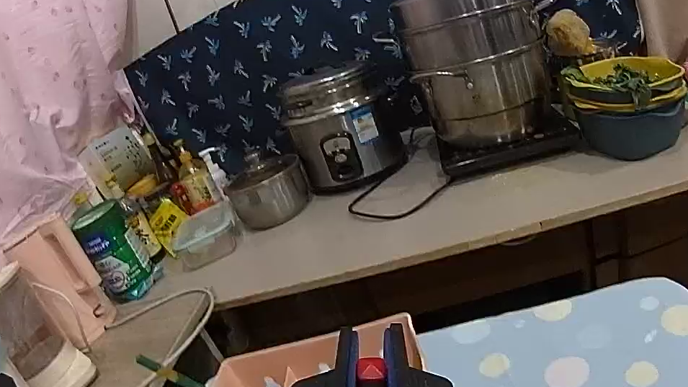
The width across the rice cooker works out to 223 millimetres.
Between the rice cooker and the steel steamer pot, the lens is nearest to the steel steamer pot.
The range from the camera to the green chopstick is 338 millimetres.
The segment joining the green chopstick at (176,375) and the rice cooker at (341,130) has a length of 668 millimetres.
